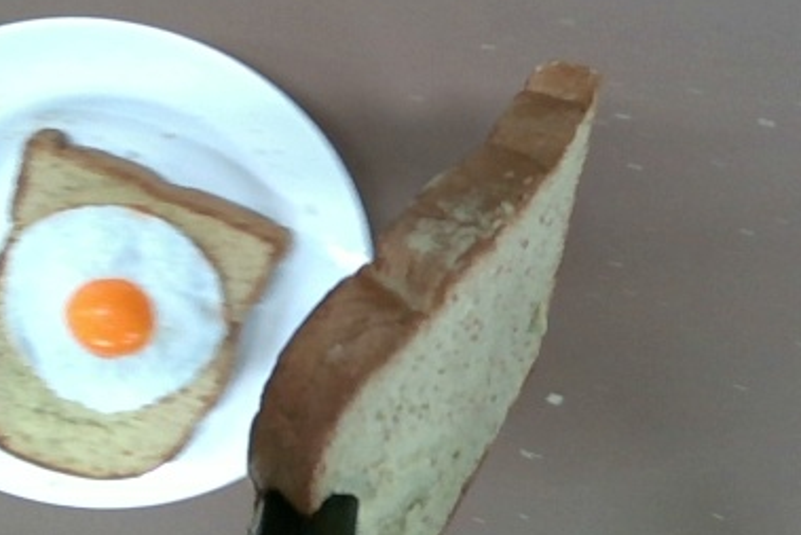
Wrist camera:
Would the gripper, opening to 13 cm, be wide enough for the fried egg?
=> yes
Which horizontal direction must the fried egg itself travel to be centred in the picture?
=> right
